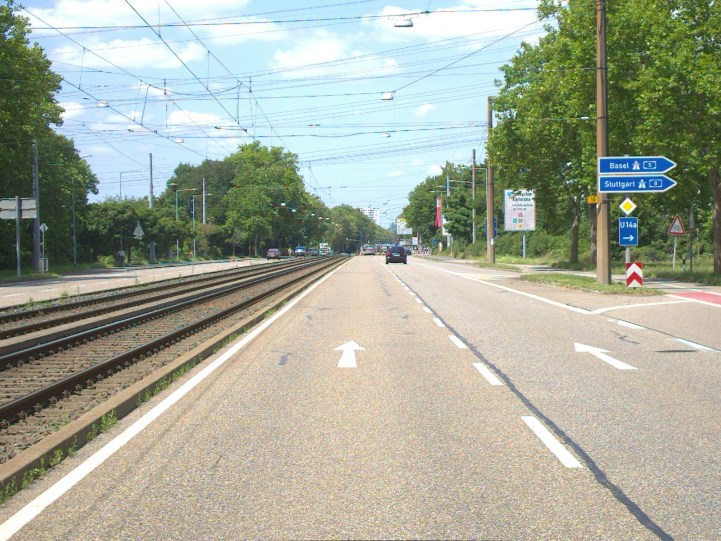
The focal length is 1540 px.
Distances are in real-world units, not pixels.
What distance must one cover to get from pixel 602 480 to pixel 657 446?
1.96 meters

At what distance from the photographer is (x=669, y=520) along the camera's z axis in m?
8.63

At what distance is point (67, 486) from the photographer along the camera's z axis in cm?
958

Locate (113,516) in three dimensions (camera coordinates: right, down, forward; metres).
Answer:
(-1.37, 1.36, 8.60)

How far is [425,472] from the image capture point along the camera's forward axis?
33.9 feet

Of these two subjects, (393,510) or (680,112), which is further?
(680,112)

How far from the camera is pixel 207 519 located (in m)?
8.57

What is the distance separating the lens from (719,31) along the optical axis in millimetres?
55793

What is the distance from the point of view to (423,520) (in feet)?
28.0

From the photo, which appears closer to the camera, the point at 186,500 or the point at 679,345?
the point at 186,500

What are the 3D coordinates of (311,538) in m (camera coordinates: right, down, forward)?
(-0.25, 1.37, 7.94)

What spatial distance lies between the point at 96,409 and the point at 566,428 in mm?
4238

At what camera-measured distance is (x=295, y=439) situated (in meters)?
11.9

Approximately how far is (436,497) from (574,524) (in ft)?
3.76

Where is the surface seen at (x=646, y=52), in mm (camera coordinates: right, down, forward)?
(10011, -7553, 53810)

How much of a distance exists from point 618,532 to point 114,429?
5.12 m

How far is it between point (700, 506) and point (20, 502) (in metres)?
3.98

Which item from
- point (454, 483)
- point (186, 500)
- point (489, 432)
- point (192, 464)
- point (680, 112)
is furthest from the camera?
point (680, 112)

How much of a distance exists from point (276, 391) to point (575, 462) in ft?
17.7

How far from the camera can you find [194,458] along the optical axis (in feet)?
36.0

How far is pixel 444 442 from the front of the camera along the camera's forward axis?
39.2ft

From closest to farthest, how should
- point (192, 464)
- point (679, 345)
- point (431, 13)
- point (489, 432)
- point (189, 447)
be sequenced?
point (192, 464), point (189, 447), point (489, 432), point (679, 345), point (431, 13)

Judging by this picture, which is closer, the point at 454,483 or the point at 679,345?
the point at 454,483
